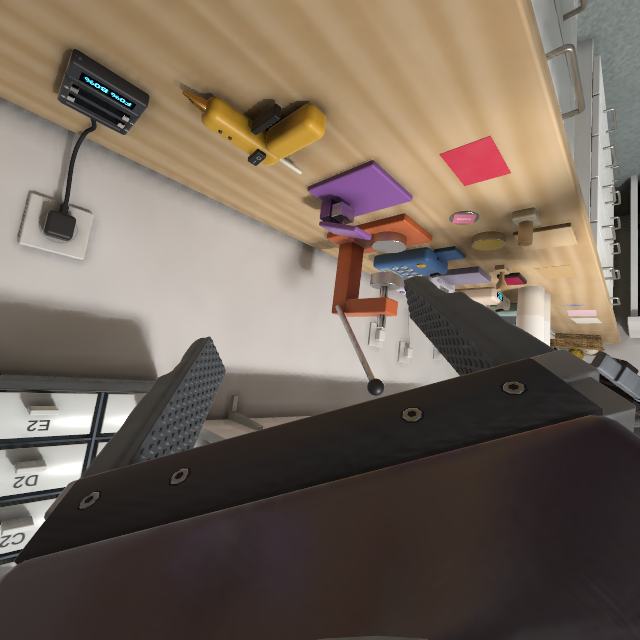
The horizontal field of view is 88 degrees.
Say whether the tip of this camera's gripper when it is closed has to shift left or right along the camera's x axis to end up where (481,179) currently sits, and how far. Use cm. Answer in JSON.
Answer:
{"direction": "right", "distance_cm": 26.6}

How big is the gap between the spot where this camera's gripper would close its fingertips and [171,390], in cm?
8.0

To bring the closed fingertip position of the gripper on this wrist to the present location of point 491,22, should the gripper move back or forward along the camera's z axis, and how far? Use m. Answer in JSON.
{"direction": "forward", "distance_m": 0.113}

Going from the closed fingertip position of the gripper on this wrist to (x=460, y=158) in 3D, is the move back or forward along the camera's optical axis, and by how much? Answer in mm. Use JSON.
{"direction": "forward", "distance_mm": 300}

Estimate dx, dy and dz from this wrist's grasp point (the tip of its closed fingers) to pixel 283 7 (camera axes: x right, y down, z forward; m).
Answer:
(-0.029, -0.298, 0.122)

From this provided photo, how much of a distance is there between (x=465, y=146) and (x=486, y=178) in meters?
0.09

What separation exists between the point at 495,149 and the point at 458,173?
0.07m

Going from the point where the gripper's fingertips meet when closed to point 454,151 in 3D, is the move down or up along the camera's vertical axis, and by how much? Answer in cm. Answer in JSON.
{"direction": "up", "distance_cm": 24.7}

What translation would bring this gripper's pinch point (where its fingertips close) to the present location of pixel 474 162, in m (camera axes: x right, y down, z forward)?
(0.236, -0.240, 0.305)

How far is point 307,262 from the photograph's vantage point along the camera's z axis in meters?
0.95

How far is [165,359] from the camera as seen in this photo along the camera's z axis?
0.66 m

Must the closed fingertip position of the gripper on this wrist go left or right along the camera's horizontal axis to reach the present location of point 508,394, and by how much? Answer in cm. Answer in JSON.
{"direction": "right", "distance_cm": 4.2}

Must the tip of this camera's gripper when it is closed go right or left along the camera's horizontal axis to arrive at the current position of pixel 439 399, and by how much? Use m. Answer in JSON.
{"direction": "right", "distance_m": 0.030}

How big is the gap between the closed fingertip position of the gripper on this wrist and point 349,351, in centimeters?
91.0

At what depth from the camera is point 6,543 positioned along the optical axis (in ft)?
1.26

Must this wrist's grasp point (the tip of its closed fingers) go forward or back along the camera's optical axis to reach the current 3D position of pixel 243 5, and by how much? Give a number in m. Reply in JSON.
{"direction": "forward", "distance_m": 0.125}

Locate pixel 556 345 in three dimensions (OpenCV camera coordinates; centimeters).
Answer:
(128.5, 13.9, 178.0)

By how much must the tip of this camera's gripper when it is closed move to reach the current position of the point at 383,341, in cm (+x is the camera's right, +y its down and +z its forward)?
(24.3, 7.7, 104.3)

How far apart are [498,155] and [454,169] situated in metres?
0.06

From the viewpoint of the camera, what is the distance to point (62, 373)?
0.54m
